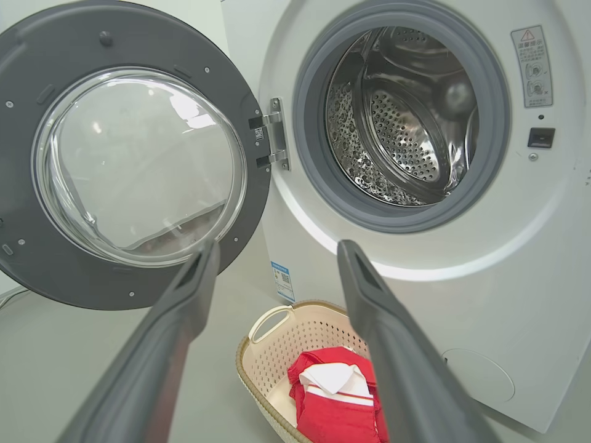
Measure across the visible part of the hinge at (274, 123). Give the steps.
Real span ≈ 11.7 cm
Opposite edges: (271, 98), (279, 162)
Apparent span = √((279 - 271)² + (162 - 98)²) = 64 px
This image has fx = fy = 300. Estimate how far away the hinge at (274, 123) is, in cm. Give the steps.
Distance = focal length · real span / apparent span = 300 · 11.7 / 64 = 54.8 cm
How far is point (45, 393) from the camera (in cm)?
70.7
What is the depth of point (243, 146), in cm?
53.3
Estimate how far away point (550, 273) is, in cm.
34.0
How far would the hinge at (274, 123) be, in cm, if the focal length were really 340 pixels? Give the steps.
Distance = focal length · real span / apparent span = 340 · 11.7 / 64 = 62.2 cm
